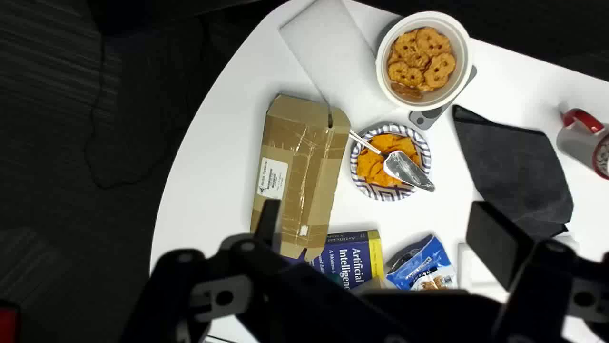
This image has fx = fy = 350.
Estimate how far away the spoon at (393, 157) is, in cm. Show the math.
Actual size ≈ 4.5 cm
Opposite edges: (383, 169), (400, 151)
Apparent size = √((400 − 383)² + (169 − 151)²) = 25 px
Depth = focal length × actual size / apparent size = 350 × 4.5 / 25 = 63.0 cm
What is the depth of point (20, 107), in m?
1.476
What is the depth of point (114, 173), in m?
1.560
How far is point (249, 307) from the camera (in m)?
0.116
